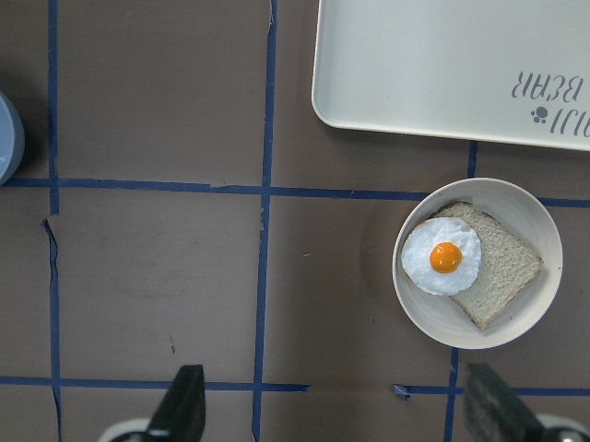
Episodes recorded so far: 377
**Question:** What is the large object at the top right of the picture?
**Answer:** It is a white rectangular tray with rounded corners.

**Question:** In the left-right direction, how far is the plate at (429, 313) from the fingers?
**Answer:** 0.14 metres right.

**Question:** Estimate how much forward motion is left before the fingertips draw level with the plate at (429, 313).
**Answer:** 0.34 metres.

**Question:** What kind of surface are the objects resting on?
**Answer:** A brown surface with blue tape lines

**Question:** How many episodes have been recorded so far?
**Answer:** So far, 377 episodes have been recorded.

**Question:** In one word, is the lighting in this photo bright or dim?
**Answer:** Dim

